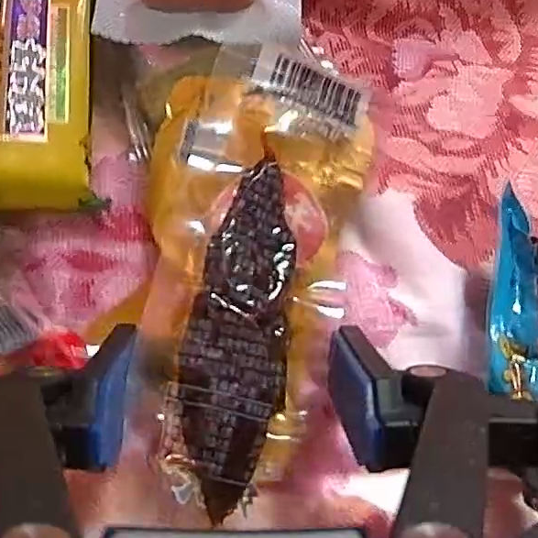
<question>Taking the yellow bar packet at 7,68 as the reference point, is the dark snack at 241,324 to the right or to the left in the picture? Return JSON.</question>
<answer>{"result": "right"}</answer>
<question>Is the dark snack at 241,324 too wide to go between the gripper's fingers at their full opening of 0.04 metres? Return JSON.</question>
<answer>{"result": false}</answer>
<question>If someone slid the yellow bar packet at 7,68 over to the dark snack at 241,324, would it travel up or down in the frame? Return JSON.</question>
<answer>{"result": "down"}</answer>
